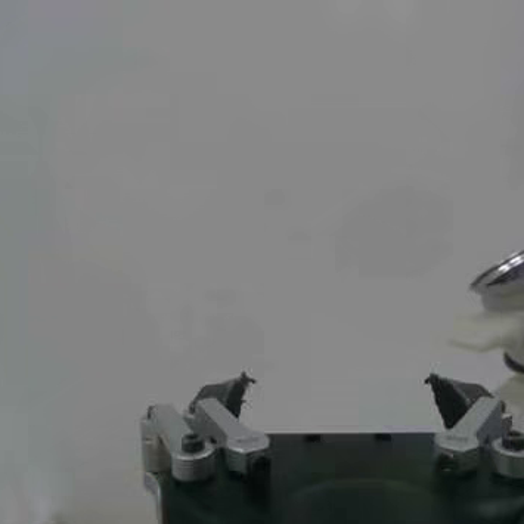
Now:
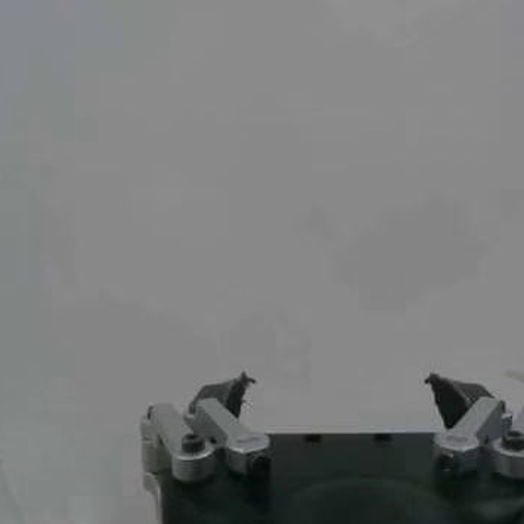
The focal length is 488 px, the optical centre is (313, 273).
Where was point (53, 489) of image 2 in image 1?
[8, 469]
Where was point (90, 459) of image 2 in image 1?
[46, 439]
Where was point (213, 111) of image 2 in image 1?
[168, 88]
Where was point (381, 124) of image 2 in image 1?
[337, 105]
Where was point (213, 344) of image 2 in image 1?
[170, 322]
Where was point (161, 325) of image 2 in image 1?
[117, 303]
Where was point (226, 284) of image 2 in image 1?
[183, 262]
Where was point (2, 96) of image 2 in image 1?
out of view
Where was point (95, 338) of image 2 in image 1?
[48, 317]
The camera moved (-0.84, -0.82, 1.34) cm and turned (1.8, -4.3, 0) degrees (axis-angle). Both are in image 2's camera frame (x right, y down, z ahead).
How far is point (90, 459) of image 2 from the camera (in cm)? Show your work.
Same point in image 1: (46, 439)
Lens distortion: small
Corrected for the turn = (46, 439) rotated by (-1.8, 4.3, 0) degrees = (89, 450)
Parallax in y = 450 − 459 = -9 px, too small to triangulate
Depth ≈ 65.1 cm
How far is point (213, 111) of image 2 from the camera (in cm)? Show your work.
Same point in image 1: (168, 88)
Lens distortion: small
Corrected for the turn = (168, 88) rotated by (-1.8, 4.3, 0) degrees = (208, 109)
Parallax in x = 208 − 213 = -5 px, too small to triangulate
Depth ≈ 65.4 cm
